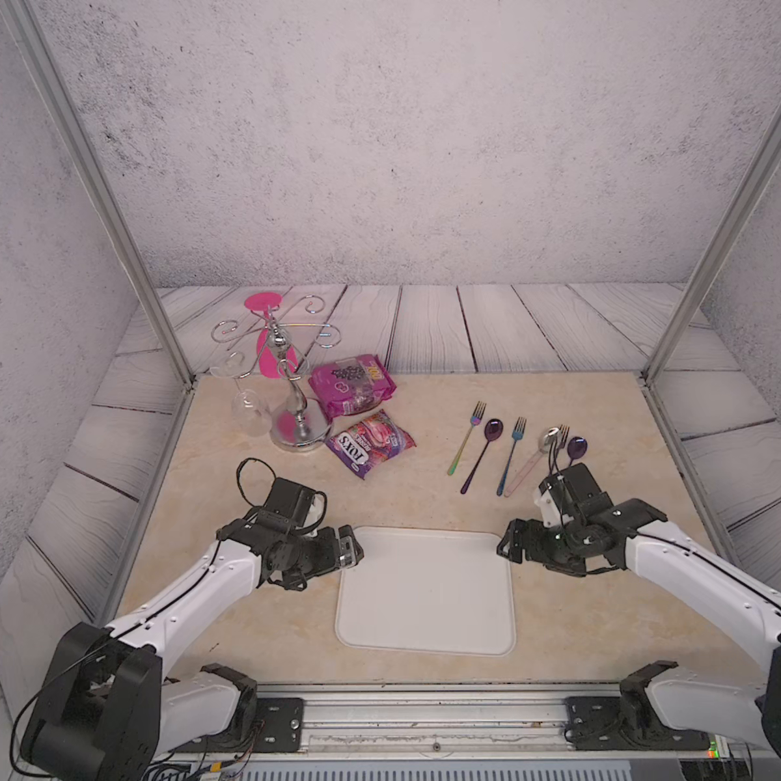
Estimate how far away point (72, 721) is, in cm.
42.4
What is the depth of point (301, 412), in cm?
108.4
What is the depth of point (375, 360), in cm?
119.8
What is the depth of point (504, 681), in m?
0.810
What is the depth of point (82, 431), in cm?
85.6
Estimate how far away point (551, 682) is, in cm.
81.0
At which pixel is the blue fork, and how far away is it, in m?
(519, 427), 1.126 m
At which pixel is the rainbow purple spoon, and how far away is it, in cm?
(493, 431), 110.9 cm
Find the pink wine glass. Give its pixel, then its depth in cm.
(275, 357), 97.2 cm
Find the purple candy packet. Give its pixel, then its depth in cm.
(369, 442), 107.5 cm
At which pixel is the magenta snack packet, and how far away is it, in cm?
(357, 383), 113.3 cm
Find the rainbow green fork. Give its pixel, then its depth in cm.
(476, 420), 114.5 cm
